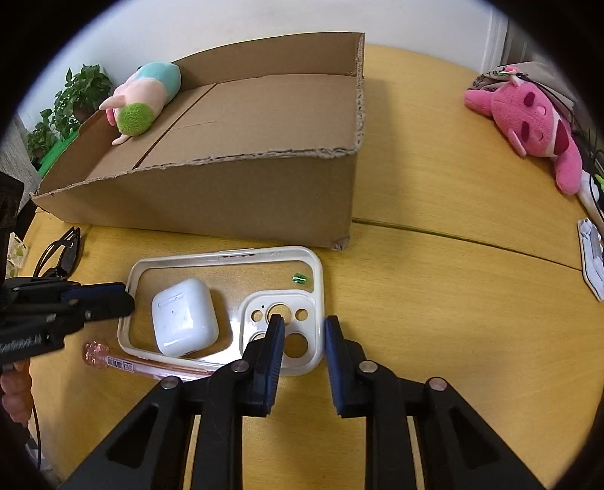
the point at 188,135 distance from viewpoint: 23.0 cm
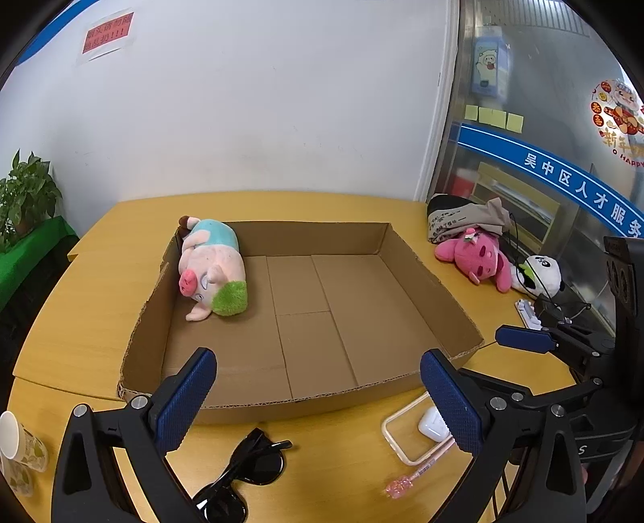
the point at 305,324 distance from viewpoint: 36.9 cm
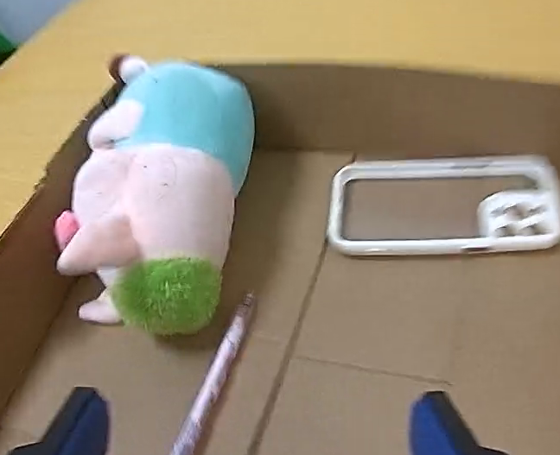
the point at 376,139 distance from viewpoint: 37.5 cm
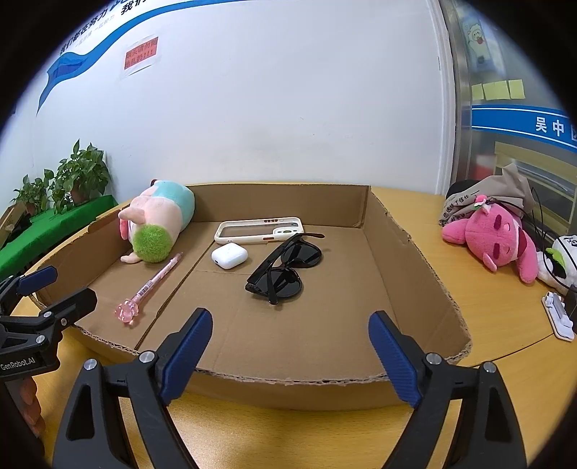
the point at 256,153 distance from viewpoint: 80.4 cm
